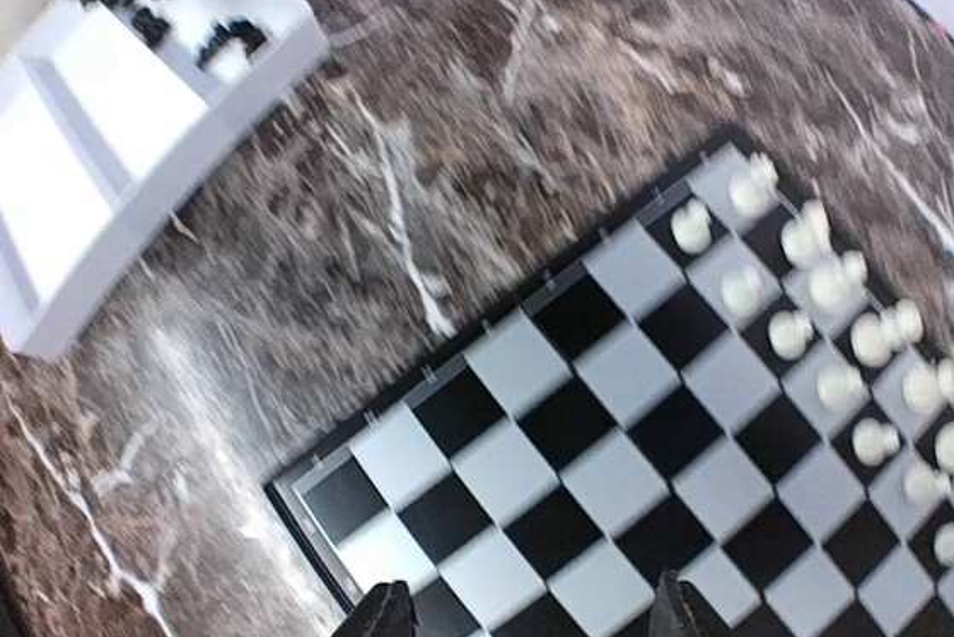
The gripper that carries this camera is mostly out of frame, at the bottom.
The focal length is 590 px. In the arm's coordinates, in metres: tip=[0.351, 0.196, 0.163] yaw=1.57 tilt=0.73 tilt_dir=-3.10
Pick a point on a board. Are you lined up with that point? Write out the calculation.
Board: pixel (611, 432)
Spot straight below the gripper: (547, 537)
Error right in the image ≈ 0.027 m
Error up in the image ≈ 0.042 m
Image right, in the arm's axes = (cos(yaw), sin(yaw)) = (cos(1.57), sin(1.57)) = (0.001, 1.000)
Image up, in the arm's axes = (-sin(yaw), cos(yaw)) = (-1.000, 0.001)
Move = error right × image right + error up × image up = 0.027 × (0.001, 1.000) + 0.042 × (-1.000, 0.001) = (-0.042, 0.027) m
Target = tip + move = (0.351, 0.196) + (-0.042, 0.027) = (0.309, 0.223) m
Distance to move = √((-0.042)² + 0.027²) = 0.050 m
Lined up (within 0.02 m)? 0.050 ≥ 0.02, so no
